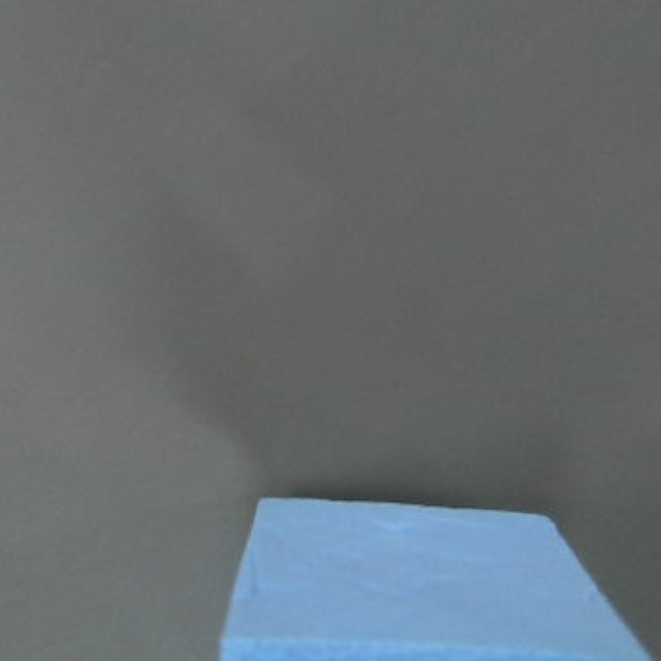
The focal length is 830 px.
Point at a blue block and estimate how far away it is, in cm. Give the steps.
Location: (357, 594)
Edge pixels: (234, 595), (601, 595)
Apparent span = 601 - 234 = 367 px
True span ≈ 6.1 cm
Distance = focal length · true span / apparent span = 830 · 6.1 / 367 = 13.8 cm
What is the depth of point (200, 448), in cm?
18.1
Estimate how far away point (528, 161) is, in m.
0.185
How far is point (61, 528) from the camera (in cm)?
17.9
